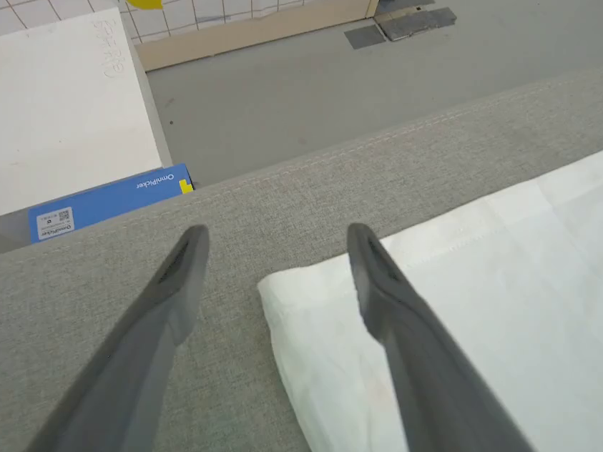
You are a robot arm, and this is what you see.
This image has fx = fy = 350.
Question: please estimate depth for the white hem at (523, 287)
Report lengths in cm. Return JSON.
Answer: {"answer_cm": 17.7}

Question: I'd like the distance from the camera to the spot at pixel (209, 169). Report lengths in cm. Return JSON.
Answer: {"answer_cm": 58.1}

Question: the depth at the spot at pixel (33, 114) (cm)? Return JSON.
Answer: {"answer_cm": 41.1}

Question: The spot at pixel (596, 156) to the white hem at (523, 287), how far (cm)? Return JSON.
Answer: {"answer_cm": 10.2}

Question: How far back from the lens is the spot at pixel (596, 156) (cm)? Return JSON.
Answer: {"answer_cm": 21.4}

Question: Which is further into the scene, the spot at pixel (354, 252) or the spot at pixel (266, 16)? Return JSON.
Answer: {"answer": "spot at pixel (266, 16)"}

